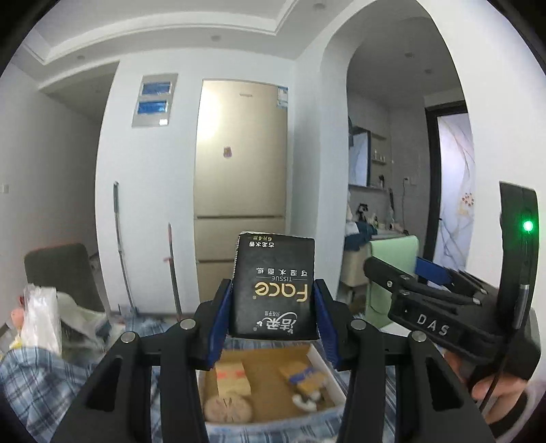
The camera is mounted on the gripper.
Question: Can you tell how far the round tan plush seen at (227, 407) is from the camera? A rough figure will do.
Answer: 10 in

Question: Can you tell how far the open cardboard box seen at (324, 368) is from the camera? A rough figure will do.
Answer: 14 in

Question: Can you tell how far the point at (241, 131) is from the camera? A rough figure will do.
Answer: 42 in

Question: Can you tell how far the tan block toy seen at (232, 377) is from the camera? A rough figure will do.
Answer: 12 in

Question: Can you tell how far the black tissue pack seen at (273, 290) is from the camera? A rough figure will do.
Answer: 4 in

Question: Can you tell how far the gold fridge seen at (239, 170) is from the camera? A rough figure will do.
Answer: 44 in

